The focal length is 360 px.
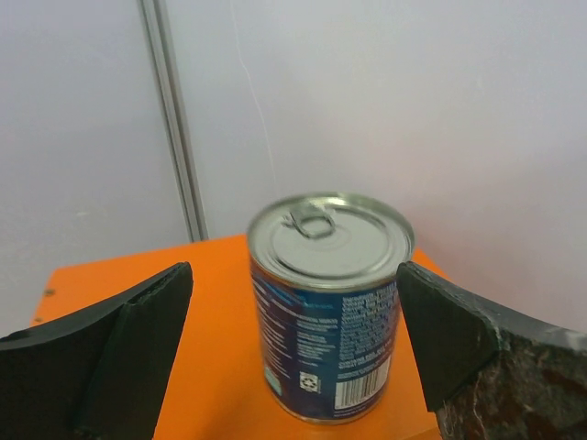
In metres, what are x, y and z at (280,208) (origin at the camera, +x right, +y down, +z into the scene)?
(-0.009, -0.009, 0.204)

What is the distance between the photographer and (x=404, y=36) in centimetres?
34.6

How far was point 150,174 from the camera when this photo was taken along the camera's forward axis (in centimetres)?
63.8

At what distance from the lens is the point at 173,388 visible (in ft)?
0.755

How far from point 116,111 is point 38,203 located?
0.177m

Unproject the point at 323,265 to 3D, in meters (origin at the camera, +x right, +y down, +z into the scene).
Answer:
(0.012, 0.018, 0.162)

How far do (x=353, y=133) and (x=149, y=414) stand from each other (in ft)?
1.238

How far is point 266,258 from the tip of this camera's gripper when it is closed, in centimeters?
2.2

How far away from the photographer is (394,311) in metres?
0.173

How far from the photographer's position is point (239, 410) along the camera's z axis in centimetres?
21.7

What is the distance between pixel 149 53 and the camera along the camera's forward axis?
1.852 ft

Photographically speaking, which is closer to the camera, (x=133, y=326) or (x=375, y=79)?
(x=133, y=326)

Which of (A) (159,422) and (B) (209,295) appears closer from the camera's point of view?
(A) (159,422)

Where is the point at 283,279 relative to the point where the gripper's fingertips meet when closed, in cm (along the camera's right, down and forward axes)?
(-0.5, 0.5, 0.4)

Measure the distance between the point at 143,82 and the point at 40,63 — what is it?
14.2 cm

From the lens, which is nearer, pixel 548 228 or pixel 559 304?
pixel 548 228

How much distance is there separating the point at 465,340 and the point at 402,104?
330mm

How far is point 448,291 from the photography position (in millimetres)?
107

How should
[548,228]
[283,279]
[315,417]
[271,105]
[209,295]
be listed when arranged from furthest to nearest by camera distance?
1. [271,105]
2. [548,228]
3. [209,295]
4. [315,417]
5. [283,279]

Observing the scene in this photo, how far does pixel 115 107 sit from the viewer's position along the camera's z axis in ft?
1.810

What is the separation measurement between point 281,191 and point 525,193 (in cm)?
32.1

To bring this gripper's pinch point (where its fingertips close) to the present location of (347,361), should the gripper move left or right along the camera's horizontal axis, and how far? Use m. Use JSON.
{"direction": "right", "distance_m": 0.025}

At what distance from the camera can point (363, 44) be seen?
37.4 cm

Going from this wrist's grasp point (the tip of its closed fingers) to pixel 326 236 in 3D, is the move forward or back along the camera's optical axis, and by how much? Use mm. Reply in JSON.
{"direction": "forward", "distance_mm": 33}

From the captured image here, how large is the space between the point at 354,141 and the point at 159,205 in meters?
0.412

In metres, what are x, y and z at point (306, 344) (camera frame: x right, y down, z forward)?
(0.005, 0.057, 0.169)

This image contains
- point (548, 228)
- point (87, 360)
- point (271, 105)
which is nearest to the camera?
point (87, 360)
